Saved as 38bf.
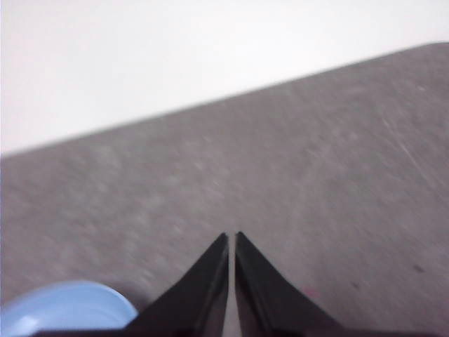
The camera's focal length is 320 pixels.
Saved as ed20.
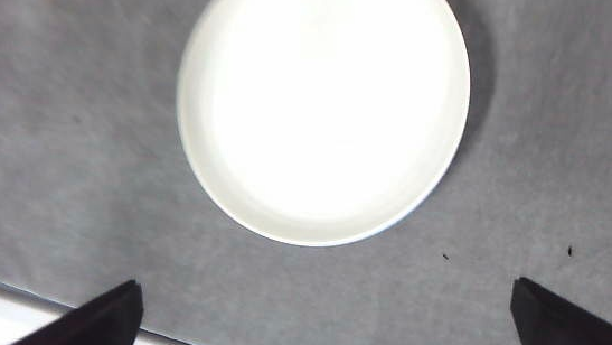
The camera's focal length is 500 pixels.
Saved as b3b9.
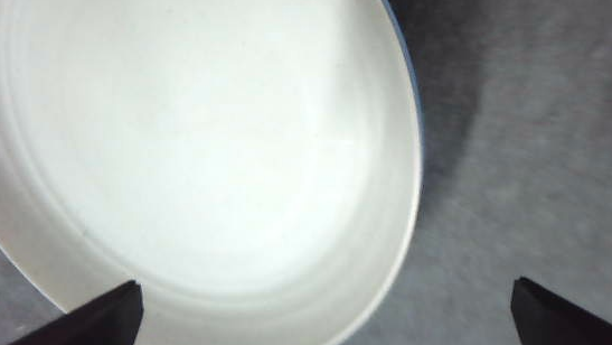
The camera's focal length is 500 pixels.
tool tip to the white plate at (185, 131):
4.7 inches
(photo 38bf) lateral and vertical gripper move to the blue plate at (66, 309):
6.0 inches to the left, 6.2 inches down
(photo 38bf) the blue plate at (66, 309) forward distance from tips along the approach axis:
4.8 inches
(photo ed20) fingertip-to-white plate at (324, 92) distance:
10.1 inches
